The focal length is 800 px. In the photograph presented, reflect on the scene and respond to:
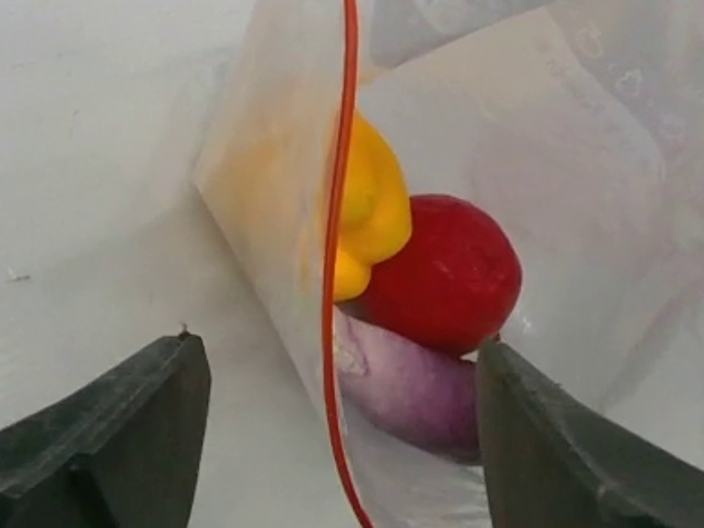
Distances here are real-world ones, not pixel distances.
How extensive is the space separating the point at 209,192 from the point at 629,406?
26.9 cm

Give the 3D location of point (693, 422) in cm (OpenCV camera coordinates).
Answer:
(20.7, 9.6, 47.6)

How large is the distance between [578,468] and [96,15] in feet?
1.061

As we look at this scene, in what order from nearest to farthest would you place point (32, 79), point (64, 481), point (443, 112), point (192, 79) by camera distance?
point (64, 481)
point (32, 79)
point (192, 79)
point (443, 112)

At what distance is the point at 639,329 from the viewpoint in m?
0.466

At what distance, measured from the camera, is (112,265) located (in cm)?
32.5

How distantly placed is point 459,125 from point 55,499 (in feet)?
1.243

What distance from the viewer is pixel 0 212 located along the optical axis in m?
0.308

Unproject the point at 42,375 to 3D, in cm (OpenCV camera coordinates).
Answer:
(-11.7, 4.2, 30.2)

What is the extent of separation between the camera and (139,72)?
350 millimetres

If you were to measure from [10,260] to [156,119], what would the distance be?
88mm

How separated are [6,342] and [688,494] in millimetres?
275

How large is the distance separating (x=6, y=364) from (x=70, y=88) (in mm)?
118

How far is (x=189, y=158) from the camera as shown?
0.353 meters

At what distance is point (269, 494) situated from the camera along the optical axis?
1.099ft

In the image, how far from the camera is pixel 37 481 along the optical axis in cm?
8.1

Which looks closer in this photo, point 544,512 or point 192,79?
point 544,512

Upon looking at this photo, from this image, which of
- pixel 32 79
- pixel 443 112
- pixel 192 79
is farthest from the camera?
pixel 443 112

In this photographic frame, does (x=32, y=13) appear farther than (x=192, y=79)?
No

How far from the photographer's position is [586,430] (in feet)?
0.319

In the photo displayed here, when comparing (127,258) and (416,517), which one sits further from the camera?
(416,517)

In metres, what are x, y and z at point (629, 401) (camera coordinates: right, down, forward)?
(0.160, 0.079, 0.452)

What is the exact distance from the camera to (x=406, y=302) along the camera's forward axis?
316mm
